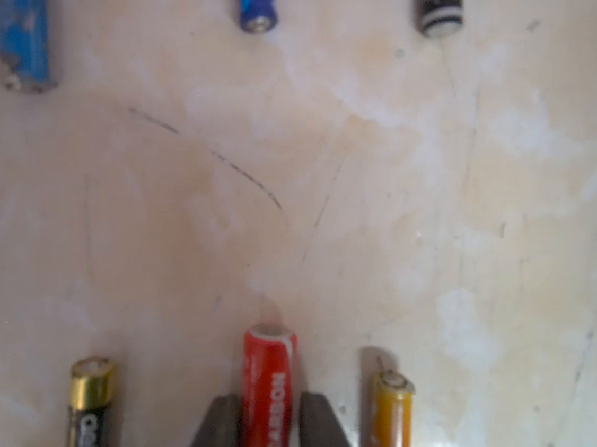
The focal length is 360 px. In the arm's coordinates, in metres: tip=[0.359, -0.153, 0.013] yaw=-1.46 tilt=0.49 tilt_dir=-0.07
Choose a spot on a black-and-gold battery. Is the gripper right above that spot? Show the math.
Black-and-gold battery: at (93, 373)
Spot straight below the gripper: (266, 414)
Offset right in the picture ≈ -0.044 m
Offset up in the picture ≈ 0.012 m
Picture right, in the arm's axes = (cos(yaw), sin(yaw)) = (cos(-1.46), sin(-1.46)) = (0.111, -0.994)
Picture up, in the arm's axes = (-sin(yaw), cos(yaw)) = (0.994, 0.111)
Move = offset right * picture right + offset up * picture up = -0.044 * (0.111, -0.994) + 0.012 * (0.994, 0.111) = (0.007, 0.045) m
New position = tip + move = (0.359, -0.153) + (0.007, 0.045) = (0.366, -0.108) m
Distance to move = sqrt(0.007^2 + 0.045^2) = 0.046 m
Lined up (within 0.02 m)? 0.046 >= 0.02, so no
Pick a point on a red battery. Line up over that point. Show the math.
Red battery: at (269, 340)
Spot straight below the gripper: (266, 414)
Offset right in the picture ≈ 0.001 m
Offset up in the picture ≈ 0.019 m
Picture right, in the arm's axes = (cos(yaw), sin(yaw)) = (cos(-1.46), sin(-1.46)) = (0.111, -0.994)
Picture up, in the arm's axes = (-sin(yaw), cos(yaw)) = (0.994, 0.111)
Move = offset right * picture right + offset up * picture up = 0.001 * (0.111, -0.994) + 0.019 * (0.994, 0.111) = (0.019, 0.001) m
New position = tip + move = (0.359, -0.153) + (0.019, 0.001) = (0.378, -0.152) m
Distance to move = sqrt(0.019^2 + 0.001^2) = 0.019 m
Lined up before moving (within 0.02 m)? 0.019 < 0.02, so yes
